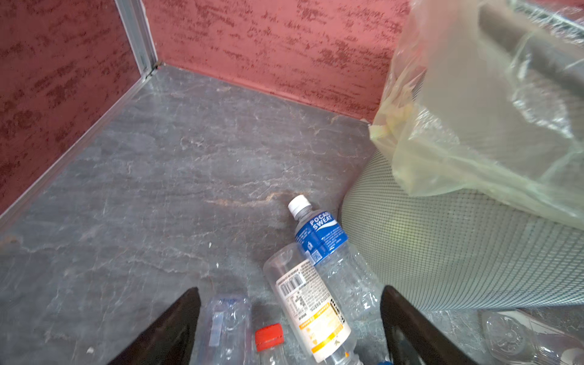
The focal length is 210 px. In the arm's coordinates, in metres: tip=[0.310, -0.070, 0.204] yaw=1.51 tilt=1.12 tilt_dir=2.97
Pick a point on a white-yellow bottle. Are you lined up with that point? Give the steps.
White-yellow bottle: at (315, 309)
Spot straight below the gripper: (253, 328)
Error right in the image ≈ 0.060 m
Error up in the image ≈ 0.013 m
Image right, in the arm's axes = (cos(yaw), sin(yaw)) = (cos(1.51), sin(1.51)) = (0.061, 0.998)
Image up, in the arm's axes = (-sin(yaw), cos(yaw)) = (-0.998, 0.061)
Move = error right × image right + error up × image up = 0.060 × (0.061, 0.998) + 0.013 × (-0.998, 0.061) = (-0.009, 0.061) m
New position = tip + move = (0.310, -0.070) + (-0.009, 0.061) = (0.301, -0.009) m
Length of the move = √((-0.009)² + 0.061²) = 0.062 m
Lined up (within 0.02 m)? 0.062 ≥ 0.02, so no
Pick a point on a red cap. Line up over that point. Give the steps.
Red cap: at (269, 336)
Spot straight below the gripper: (253, 328)
Error right in the image ≈ 0.015 m
Error up in the image ≈ -0.009 m
Image right, in the arm's axes = (cos(yaw), sin(yaw)) = (cos(1.51), sin(1.51)) = (0.061, 0.998)
Image up, in the arm's axes = (-sin(yaw), cos(yaw)) = (-0.998, 0.061)
Move = error right × image right + error up × image up = 0.015 × (0.061, 0.998) + (-0.009) × (-0.998, 0.061) = (0.010, 0.014) m
New position = tip + move = (0.310, -0.070) + (0.010, 0.014) = (0.320, -0.056) m
Length of the move = √(0.010² + 0.014²) = 0.017 m
Already lined up (within 0.02 m)? 0.017 < 0.02, so yes
